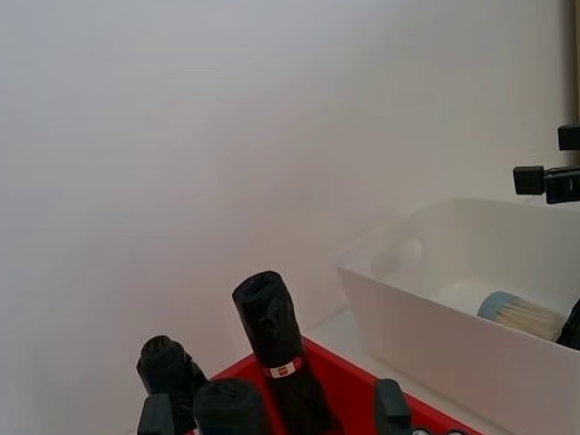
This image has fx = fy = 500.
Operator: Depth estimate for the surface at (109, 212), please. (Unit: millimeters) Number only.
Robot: 477
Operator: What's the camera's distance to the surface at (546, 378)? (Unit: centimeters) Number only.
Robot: 33.5
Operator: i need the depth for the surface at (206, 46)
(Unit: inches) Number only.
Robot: 20.1
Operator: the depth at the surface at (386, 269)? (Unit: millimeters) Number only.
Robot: 586
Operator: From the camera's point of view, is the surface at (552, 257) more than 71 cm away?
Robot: no
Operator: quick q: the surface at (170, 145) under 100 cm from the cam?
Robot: yes
